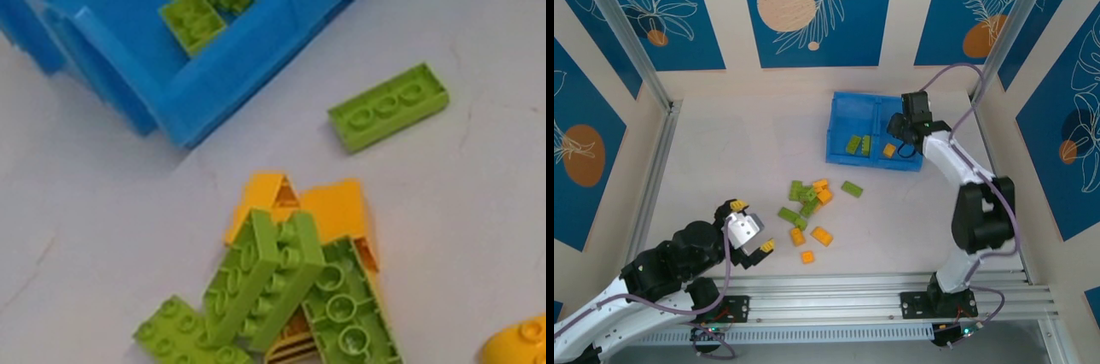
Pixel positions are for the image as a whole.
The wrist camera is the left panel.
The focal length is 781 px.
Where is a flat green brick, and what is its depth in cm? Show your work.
Position in the image: (390, 107)
Edges: (337, 134), (440, 82)
Size in the image = √((440 − 337)² + (134 − 82)²) = 115 px
Physical size ≈ 6.5 cm
Depth = focal length × physical size / size in the image = 781 × 6.5 / 115 = 44.1 cm
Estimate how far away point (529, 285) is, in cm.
36.1
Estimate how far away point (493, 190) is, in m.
0.40
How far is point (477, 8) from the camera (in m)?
0.48
